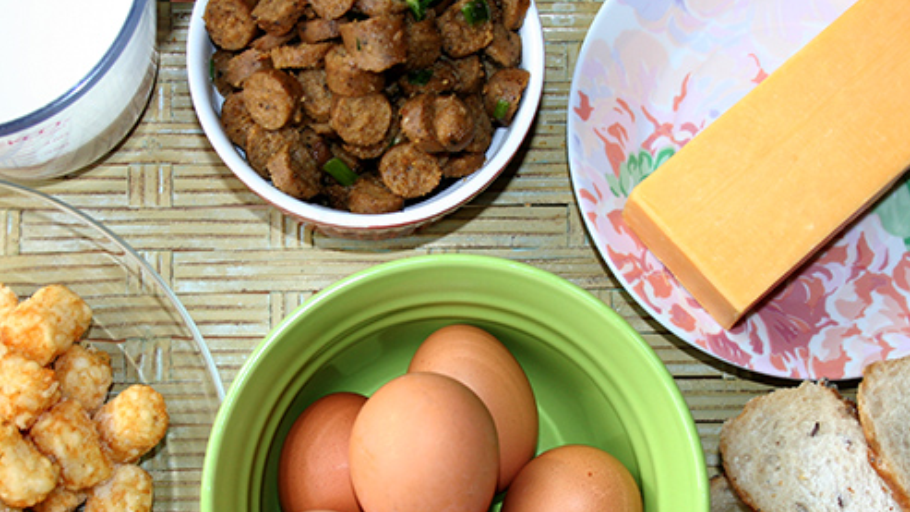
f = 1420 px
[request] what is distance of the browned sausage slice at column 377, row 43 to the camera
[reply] 47.3 cm
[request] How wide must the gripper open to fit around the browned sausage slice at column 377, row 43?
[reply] 1.8 cm
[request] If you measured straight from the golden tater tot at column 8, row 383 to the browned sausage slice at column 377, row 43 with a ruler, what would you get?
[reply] 16.5 cm
